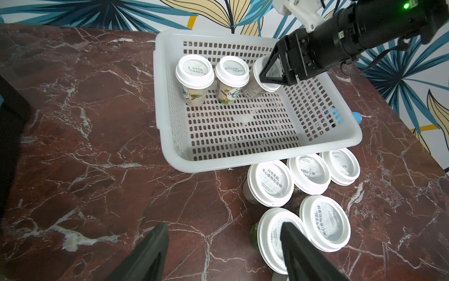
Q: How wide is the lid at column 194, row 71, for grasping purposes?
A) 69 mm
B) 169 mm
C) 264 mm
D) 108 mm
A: A
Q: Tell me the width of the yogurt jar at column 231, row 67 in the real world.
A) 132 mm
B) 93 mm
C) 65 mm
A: C
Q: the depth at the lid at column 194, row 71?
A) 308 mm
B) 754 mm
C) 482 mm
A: A
